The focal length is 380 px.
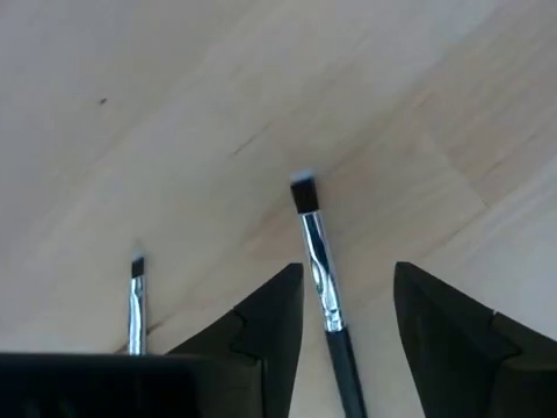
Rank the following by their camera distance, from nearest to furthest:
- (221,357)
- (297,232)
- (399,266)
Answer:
(221,357)
(399,266)
(297,232)

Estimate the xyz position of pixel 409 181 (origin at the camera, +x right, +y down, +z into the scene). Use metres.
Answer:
(0.039, -0.008, 0.111)

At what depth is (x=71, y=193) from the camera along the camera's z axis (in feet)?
0.397

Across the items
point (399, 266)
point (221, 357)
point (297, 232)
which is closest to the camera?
point (221, 357)

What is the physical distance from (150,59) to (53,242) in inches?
2.60

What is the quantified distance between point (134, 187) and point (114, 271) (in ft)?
0.096

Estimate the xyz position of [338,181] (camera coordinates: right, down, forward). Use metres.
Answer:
(0.018, -0.008, 0.113)

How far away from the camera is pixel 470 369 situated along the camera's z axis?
0.194 ft

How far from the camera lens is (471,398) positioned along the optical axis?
0.194ft

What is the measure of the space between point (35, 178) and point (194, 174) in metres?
0.050

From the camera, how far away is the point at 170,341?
0.131 m

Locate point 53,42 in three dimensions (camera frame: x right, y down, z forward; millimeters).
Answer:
(-64, -47, 111)

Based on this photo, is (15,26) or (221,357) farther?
(15,26)

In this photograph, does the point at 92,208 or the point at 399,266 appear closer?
the point at 399,266

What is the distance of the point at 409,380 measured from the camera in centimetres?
12.7

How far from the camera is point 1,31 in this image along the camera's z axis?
11.2cm

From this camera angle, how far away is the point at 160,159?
4.57 inches

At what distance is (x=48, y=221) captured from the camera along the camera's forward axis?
0.124 metres

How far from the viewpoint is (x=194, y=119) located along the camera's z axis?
0.112 metres

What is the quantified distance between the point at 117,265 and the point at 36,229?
0.028 m

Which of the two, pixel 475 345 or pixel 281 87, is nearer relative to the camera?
pixel 475 345

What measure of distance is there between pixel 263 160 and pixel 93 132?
0.170 ft

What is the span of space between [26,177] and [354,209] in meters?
0.102
